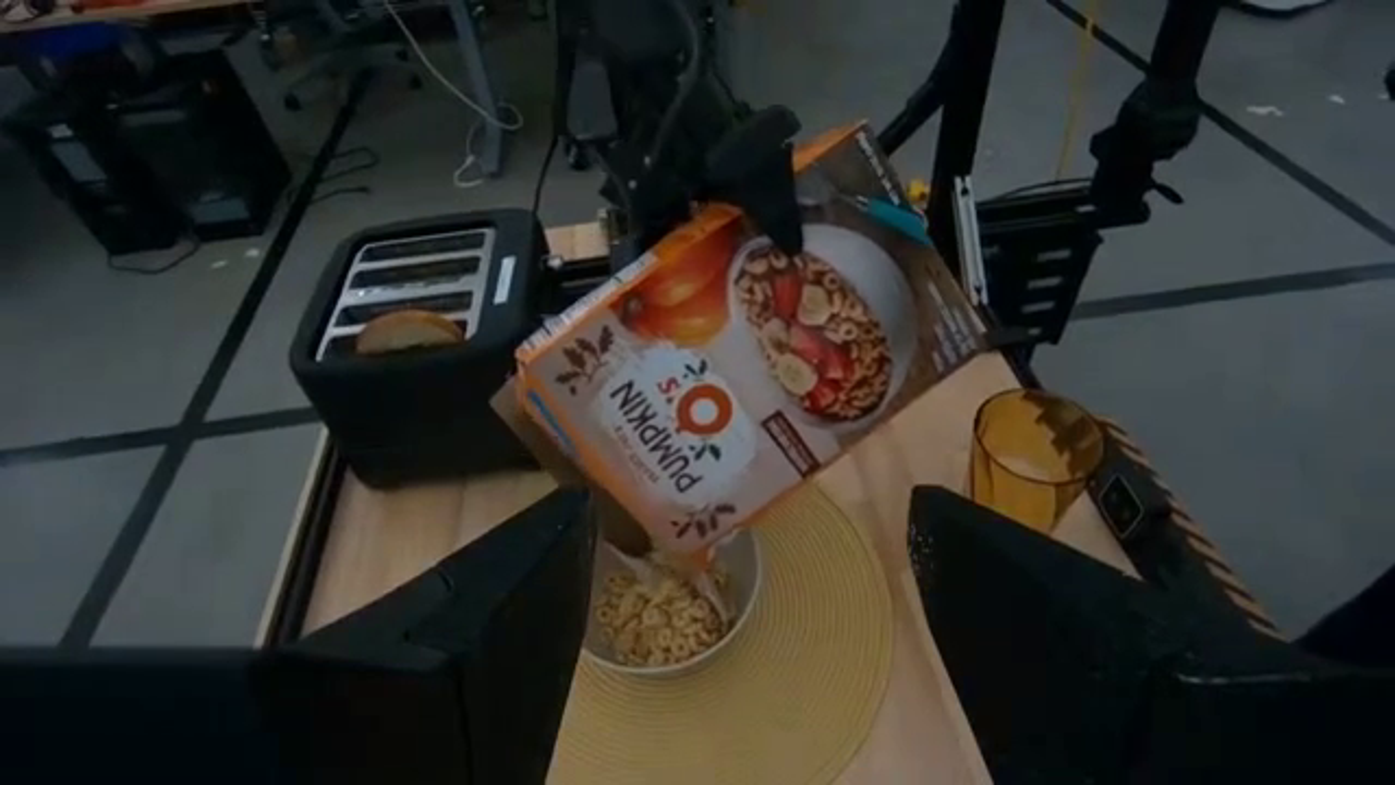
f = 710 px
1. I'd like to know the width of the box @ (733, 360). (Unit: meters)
about 0.201 m
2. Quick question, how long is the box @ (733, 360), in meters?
about 0.293 m
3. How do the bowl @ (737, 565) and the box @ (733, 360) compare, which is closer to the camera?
the box
